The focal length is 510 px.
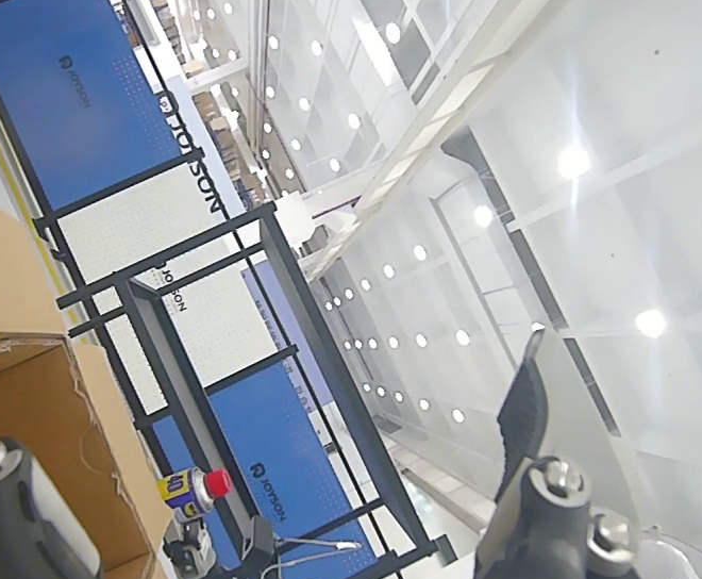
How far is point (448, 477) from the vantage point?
22.324 feet

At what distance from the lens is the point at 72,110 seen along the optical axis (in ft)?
10.276

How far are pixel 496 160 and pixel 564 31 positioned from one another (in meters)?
1.388

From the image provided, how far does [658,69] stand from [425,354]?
160.72 inches

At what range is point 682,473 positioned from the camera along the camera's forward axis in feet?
17.644

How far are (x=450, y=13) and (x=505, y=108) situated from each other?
3.584ft

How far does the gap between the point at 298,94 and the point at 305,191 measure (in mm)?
1171

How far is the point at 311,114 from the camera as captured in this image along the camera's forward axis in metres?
6.376

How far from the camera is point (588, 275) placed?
5.428 metres

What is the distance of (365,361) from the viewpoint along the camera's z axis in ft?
23.080

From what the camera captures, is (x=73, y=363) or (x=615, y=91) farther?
(x=615, y=91)

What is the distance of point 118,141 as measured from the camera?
317.1 centimetres

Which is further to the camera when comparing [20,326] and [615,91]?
[615,91]

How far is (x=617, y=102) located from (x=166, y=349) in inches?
186.70

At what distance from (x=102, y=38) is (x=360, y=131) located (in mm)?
3584

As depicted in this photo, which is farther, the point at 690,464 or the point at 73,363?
the point at 690,464

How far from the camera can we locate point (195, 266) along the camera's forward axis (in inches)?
123.24

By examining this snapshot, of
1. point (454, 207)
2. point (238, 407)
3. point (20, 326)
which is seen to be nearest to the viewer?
point (20, 326)

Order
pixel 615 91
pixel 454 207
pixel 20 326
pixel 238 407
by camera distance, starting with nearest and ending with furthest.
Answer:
pixel 20 326
pixel 238 407
pixel 615 91
pixel 454 207

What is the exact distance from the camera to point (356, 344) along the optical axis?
7.020 m

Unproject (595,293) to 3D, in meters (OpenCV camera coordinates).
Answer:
(2.462, 0.042, 5.454)

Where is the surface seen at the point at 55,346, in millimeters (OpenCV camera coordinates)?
(-285, 54, 458)

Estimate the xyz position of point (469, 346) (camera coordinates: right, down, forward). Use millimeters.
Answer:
(1523, 740, 6801)
